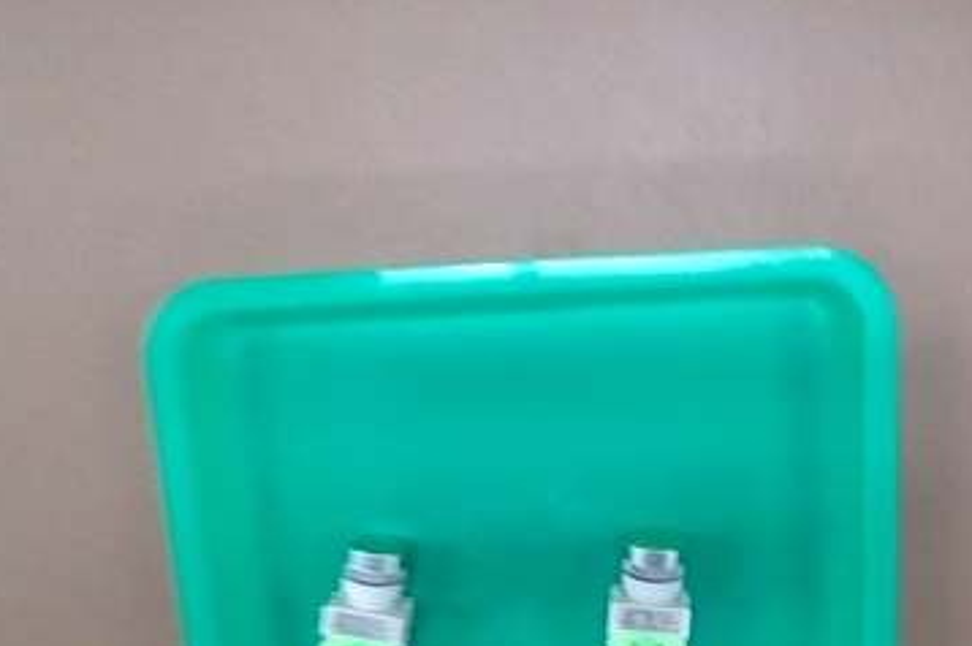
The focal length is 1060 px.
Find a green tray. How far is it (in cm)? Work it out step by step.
Position in the image: (503, 416)
Opposite edges: (175, 553), (897, 521)
Size in pixels = sqrt((897 - 175)^2 + (553 - 521)^2) = 723 px
Actual size: about 33.2 cm
Distance from the camera = focal length * actual size / size in pixels = 1060 * 33.2 / 723 = 48.7 cm
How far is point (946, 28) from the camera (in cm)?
45.8
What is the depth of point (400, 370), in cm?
49.6
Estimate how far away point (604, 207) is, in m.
0.48
